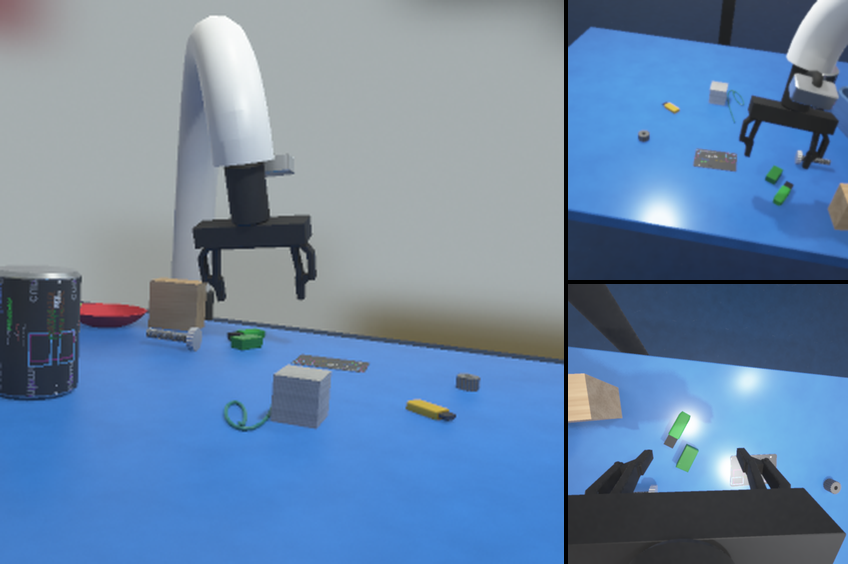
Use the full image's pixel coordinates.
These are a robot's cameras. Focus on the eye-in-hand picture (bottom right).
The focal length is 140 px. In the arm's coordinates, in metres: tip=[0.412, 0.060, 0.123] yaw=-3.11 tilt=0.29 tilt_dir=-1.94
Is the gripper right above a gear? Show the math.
Gear: pixel (832, 486)
Going straight down, the gripper lands at: (692, 443)
Offset right in the image: about 0.252 m
Offset up in the image: about -0.087 m
Image right, in the arm's axes = (cos(yaw), sin(yaw)) = (cos(-3.11), sin(-3.11)) = (-1.000, -0.032)
Image up, in the arm's axes = (-sin(yaw), cos(yaw)) = (0.032, -1.000)
Move = offset right * image right + offset up * image up = 0.252 * (-1.000, -0.032) + (-0.087) * (0.032, -1.000) = (-0.255, 0.079) m
New position = tip + move = (0.412, 0.060) + (-0.255, 0.079) = (0.157, 0.139) m
Length of the move = sqrt((-0.255)^2 + 0.079^2) = 0.267 m
Lined up (within 0.02 m)? 0.267 >= 0.02, so no
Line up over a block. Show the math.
Block: pixel (687, 458)
Going straight down, the gripper lands at: (692, 443)
Offset right in the image: about -0.010 m
Offset up in the image: about -0.020 m
Image right, in the arm's axes = (cos(yaw), sin(yaw)) = (cos(-3.11), sin(-3.11)) = (-1.000, -0.032)
Image up, in the arm's axes = (-sin(yaw), cos(yaw)) = (0.032, -1.000)
Move = offset right * image right + offset up * image up = -0.010 * (-1.000, -0.032) + (-0.020) * (0.032, -1.000) = (0.009, 0.020) m
New position = tip + move = (0.412, 0.060) + (0.009, 0.020) = (0.421, 0.080) m
Length of the move = sqrt(0.009^2 + 0.020^2) = 0.022 m
Lined up before the move (within 0.02 m)? 0.022 >= 0.02, so no
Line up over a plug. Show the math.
Plug: pixel (677, 429)
Going straight down, the gripper lands at: (692, 443)
Offset right in the image: about -0.023 m
Offset up in the image: about 0.025 m
Image right, in the arm's axes = (cos(yaw), sin(yaw)) = (cos(-3.11), sin(-3.11)) = (-1.000, -0.032)
Image up, in the arm's axes = (-sin(yaw), cos(yaw)) = (0.032, -1.000)
Move = offset right * image right + offset up * image up = -0.023 * (-1.000, -0.032) + 0.025 * (0.032, -1.000) = (0.024, -0.024) m
New position = tip + move = (0.412, 0.060) + (0.024, -0.024) = (0.436, 0.036) m
Length of the move = sqrt(0.024^2 + (-0.024)^2) = 0.034 m
Lined up before the move (within 0.02 m)? 0.034 >= 0.02, so no
